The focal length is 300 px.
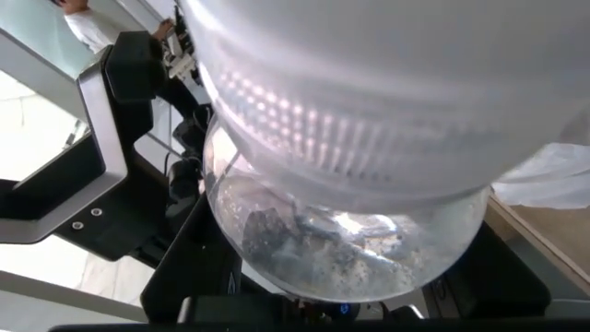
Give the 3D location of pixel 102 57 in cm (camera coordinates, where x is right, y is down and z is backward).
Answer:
(-12.3, -6.9, -19.2)

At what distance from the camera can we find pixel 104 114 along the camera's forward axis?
0.671 ft

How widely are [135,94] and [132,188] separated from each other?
10.2 cm

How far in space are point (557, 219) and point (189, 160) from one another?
2.278 feet

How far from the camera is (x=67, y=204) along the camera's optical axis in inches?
9.59

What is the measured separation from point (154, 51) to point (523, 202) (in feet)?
1.882

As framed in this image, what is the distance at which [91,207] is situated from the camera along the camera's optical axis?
0.798 ft

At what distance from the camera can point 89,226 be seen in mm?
254

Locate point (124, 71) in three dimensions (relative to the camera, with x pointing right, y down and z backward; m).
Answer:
(-0.104, -0.057, -0.182)

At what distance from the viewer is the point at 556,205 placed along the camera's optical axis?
47.4cm

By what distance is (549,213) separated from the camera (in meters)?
0.516

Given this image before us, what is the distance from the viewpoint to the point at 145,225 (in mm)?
281

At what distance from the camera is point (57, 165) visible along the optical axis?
0.233m

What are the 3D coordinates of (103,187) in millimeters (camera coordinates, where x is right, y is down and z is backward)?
(-152, 18, -237)

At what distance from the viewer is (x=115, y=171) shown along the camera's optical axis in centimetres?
23.3
